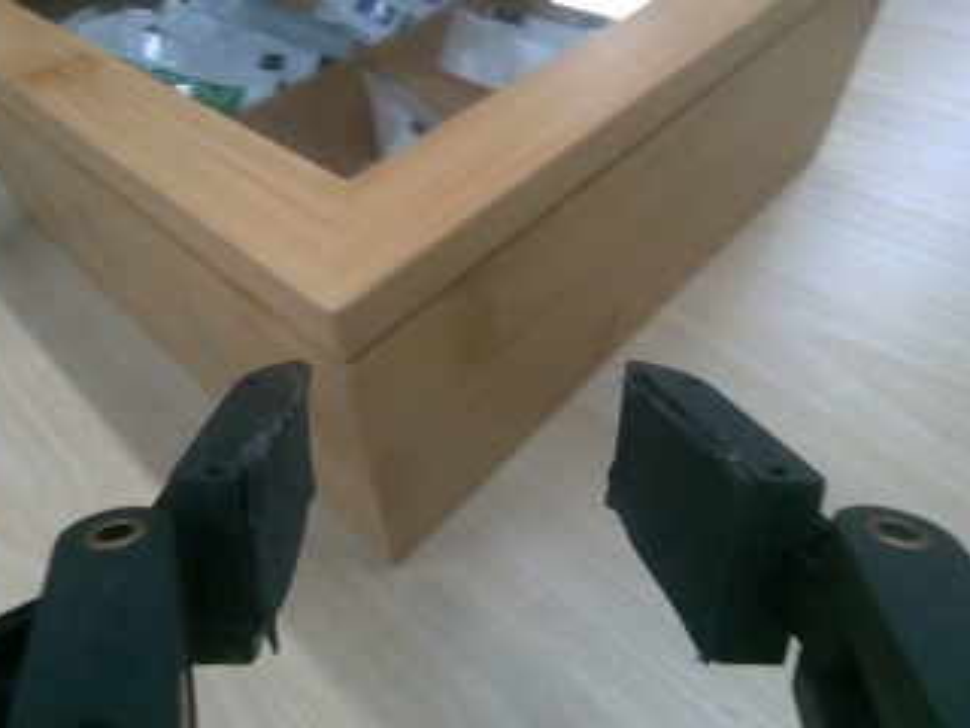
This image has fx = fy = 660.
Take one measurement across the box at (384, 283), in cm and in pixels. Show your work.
True size ≈ 13.1 cm
Opposite edges: (384, 47), (384, 550)
Size in pixels = 550 − 47 = 503 px
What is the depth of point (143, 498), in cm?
18.1
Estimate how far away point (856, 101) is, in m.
0.276
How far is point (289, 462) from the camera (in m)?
0.081
